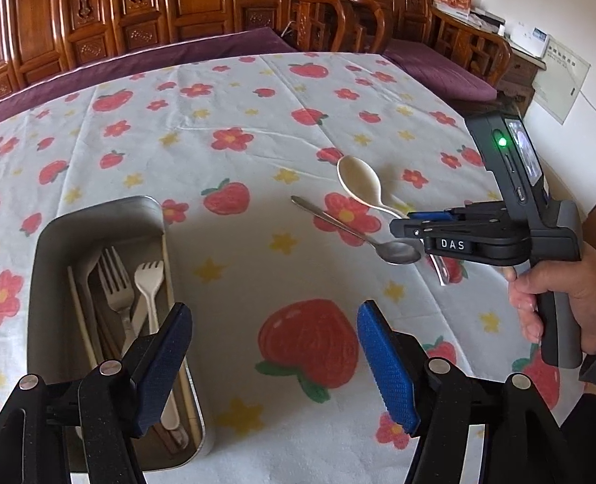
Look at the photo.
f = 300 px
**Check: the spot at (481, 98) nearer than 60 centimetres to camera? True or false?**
False.

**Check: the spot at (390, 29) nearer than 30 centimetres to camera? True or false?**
False.

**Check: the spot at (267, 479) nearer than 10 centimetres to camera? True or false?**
False.

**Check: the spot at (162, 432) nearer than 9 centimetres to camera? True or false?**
False.

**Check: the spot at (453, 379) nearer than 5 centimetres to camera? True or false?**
False.

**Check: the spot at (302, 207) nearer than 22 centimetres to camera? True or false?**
False.

